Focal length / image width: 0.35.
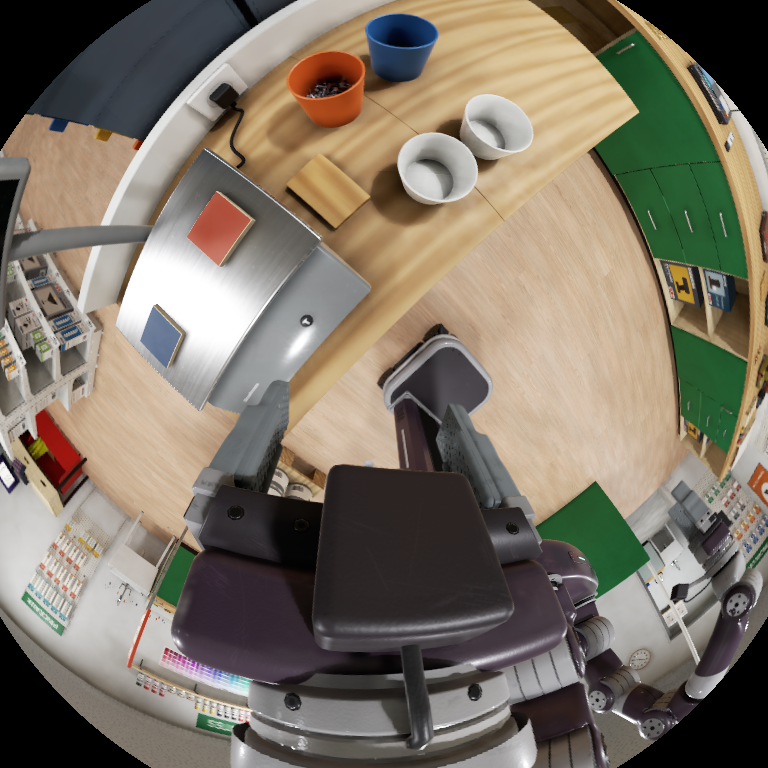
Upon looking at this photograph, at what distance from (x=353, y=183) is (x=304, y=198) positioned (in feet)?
0.241

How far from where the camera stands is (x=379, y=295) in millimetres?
397

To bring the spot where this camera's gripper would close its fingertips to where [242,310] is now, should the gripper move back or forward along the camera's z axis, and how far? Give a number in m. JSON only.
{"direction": "forward", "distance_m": 0.139}

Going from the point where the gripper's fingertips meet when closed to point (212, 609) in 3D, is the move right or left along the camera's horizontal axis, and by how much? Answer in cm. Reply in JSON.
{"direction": "left", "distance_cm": 2.5}

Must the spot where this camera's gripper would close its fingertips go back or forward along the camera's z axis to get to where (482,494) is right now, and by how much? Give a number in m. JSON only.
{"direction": "back", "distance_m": 0.060}

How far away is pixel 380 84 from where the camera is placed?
0.238 metres

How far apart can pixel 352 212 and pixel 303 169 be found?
105mm

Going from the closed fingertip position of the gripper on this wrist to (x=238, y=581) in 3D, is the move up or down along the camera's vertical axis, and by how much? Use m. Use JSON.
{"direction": "down", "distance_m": 0.025}

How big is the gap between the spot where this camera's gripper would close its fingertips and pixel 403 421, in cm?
88.6

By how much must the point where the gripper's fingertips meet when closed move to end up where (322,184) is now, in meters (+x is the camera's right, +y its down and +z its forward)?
(-0.078, -0.303, 0.150)

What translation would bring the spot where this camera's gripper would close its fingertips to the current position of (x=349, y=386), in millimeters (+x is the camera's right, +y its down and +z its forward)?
(-174, -4, 1275)

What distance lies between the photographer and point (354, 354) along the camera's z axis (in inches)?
17.17

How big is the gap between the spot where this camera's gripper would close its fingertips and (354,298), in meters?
0.240

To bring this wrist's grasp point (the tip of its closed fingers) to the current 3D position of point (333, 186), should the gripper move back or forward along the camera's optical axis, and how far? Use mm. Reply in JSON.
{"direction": "forward", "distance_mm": 153}

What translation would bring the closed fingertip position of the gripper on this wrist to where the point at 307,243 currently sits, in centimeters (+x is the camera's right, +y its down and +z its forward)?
(-7.6, -17.5, 11.1)

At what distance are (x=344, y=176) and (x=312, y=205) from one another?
0.063 m

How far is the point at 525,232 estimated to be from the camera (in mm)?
1092

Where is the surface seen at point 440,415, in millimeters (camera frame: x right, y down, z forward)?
(263, 146, 1234)

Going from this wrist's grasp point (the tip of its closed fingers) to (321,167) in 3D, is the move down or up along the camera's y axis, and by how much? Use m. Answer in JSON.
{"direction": "up", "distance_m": 0.329}

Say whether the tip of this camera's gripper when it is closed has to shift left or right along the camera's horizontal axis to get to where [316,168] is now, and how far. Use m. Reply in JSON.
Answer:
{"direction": "left", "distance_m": 0.088}
